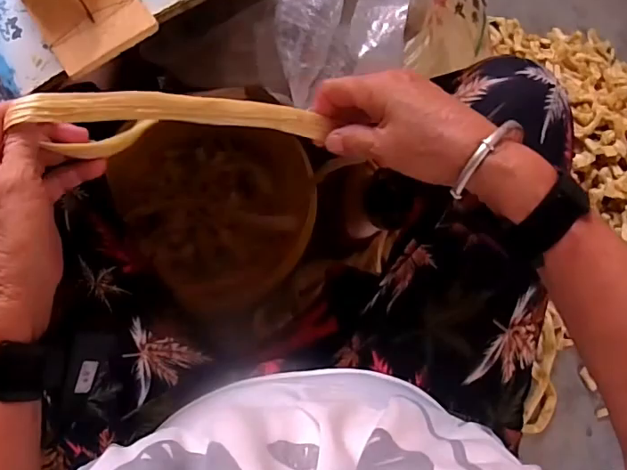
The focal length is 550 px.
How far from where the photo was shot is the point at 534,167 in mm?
301

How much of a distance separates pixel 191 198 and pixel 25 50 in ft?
1.179

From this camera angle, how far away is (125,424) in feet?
1.329

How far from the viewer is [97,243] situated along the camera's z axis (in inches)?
18.66

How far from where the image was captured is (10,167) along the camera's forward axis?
0.285 metres

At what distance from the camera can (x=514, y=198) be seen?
0.302m

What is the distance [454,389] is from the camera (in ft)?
1.387

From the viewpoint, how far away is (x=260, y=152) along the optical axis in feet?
2.295

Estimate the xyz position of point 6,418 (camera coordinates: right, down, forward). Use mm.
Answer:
(-174, 101, 265)

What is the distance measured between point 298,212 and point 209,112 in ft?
0.938

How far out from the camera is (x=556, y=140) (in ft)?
1.405

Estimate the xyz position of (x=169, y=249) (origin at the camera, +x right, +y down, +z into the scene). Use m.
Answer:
(-0.176, 0.016, 0.664)

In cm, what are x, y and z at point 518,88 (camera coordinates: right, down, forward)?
(17.4, -12.8, 43.1)

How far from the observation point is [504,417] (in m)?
0.424

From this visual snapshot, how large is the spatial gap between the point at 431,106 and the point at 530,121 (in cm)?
15.3
